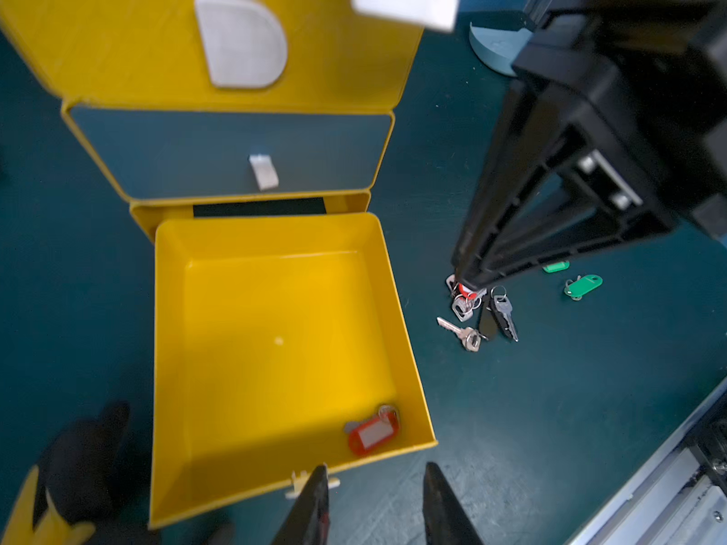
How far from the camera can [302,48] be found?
6.22 inches

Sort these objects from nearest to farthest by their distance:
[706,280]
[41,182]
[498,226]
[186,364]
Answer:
[498,226]
[186,364]
[41,182]
[706,280]

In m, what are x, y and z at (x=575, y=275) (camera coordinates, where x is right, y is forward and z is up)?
(0.276, 0.385, -0.005)

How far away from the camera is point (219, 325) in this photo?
269mm

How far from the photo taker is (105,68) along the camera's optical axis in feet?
0.478

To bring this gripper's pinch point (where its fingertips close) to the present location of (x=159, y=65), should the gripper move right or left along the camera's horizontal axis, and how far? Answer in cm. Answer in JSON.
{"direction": "left", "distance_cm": 9.8}

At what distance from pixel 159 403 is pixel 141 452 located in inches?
2.54

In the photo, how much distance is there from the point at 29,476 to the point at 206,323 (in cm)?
14.0

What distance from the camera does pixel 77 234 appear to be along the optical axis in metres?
0.280

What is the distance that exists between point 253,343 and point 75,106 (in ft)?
0.591

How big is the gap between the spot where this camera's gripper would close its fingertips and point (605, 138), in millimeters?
118

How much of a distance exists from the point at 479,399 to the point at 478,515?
90mm

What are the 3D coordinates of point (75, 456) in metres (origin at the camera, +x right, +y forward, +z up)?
(-0.168, 0.179, -0.101)

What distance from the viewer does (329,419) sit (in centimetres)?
25.7

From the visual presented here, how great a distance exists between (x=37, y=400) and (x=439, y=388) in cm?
31.8

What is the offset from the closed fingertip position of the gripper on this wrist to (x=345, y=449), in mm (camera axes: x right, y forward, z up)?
(-19, 157, -84)

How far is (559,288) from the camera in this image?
371 millimetres

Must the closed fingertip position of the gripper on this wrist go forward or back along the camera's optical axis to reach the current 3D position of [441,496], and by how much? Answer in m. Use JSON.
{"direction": "back", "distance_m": 0.020}

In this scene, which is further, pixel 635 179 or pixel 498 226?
pixel 498 226

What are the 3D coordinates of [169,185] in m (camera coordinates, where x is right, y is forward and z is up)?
(-0.127, 0.209, 0.053)

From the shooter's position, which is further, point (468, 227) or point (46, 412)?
point (46, 412)

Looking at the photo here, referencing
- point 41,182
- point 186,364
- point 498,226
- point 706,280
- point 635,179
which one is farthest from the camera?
point 706,280

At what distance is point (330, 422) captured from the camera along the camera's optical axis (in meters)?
0.256

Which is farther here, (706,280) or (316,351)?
(706,280)

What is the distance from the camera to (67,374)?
236 millimetres

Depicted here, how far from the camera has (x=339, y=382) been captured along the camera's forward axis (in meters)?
0.270

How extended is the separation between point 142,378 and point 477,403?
29.4cm
